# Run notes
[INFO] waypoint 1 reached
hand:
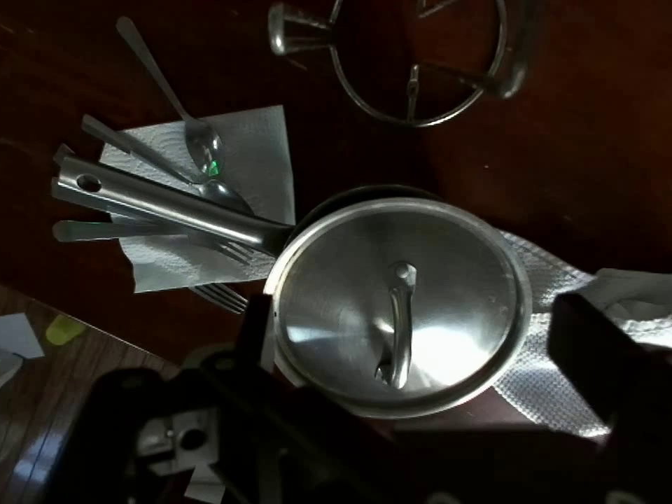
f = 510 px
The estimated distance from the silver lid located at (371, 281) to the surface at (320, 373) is 3.5 in.
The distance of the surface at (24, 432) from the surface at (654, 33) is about 69.2 in.
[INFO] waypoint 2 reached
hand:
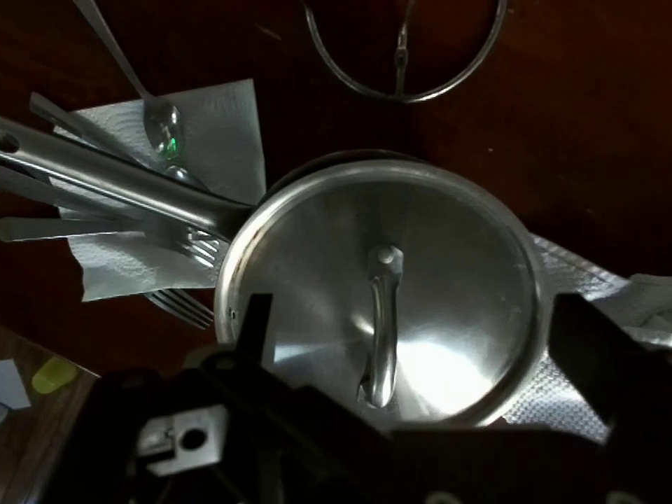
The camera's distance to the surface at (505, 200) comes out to 14.1 in.
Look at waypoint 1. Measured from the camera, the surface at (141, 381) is 4.1 in away.
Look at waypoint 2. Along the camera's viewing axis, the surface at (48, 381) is 48.3 in out.
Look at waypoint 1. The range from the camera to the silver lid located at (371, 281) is 13.8 in.
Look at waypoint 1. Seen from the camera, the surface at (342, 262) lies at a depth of 13.7 in.
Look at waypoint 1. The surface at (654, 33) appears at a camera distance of 14.6 in.
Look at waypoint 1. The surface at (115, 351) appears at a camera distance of 54.1 in.
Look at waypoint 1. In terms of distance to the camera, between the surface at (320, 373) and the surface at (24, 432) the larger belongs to the surface at (24, 432).
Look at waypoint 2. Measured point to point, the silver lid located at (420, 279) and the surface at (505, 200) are 4.6 in apart.
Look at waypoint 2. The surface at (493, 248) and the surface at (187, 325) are 9.5 in apart.
